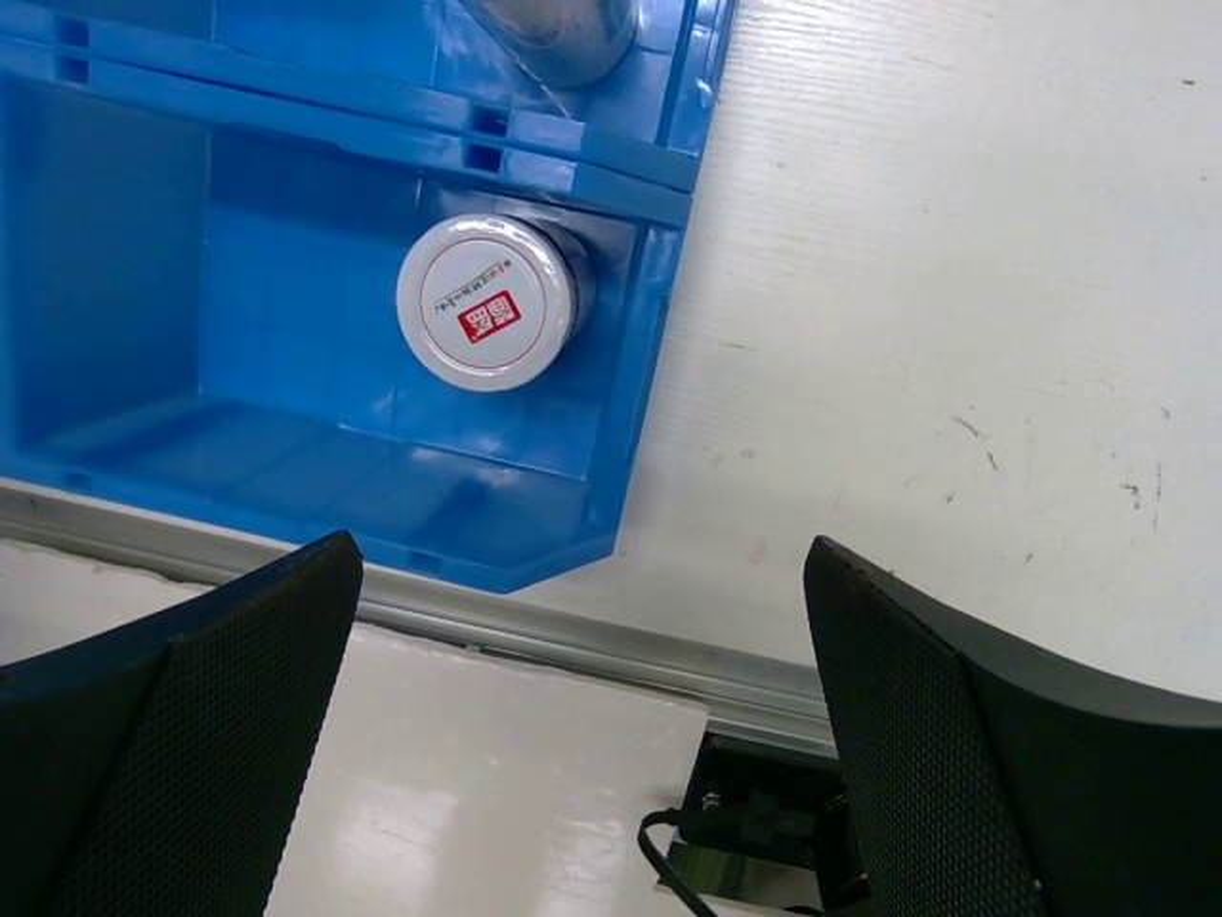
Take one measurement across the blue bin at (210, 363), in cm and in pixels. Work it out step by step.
True size ~ 15.0 cm
Edge pixels: (254, 531), (348, 112)
Size in pixels = sqrt((348 - 254)**2 + (531 - 112)**2) = 429 px
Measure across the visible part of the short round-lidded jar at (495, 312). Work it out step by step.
True size ~ 5.9 cm
Edge pixels: (495, 216), (495, 390)
Size in pixels = 390 - 216 = 174 px
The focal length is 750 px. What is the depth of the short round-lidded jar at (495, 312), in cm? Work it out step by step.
Depth = focal length * true size / size in pixels = 750 * 5.9 / 174 = 25.4 cm
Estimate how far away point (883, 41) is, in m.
0.307
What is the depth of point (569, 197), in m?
0.235
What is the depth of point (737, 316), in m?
0.346
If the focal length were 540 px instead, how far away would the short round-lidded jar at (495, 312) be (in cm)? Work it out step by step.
Depth = focal length * true size / size in pixels = 540 * 5.9 / 174 = 18.3 cm
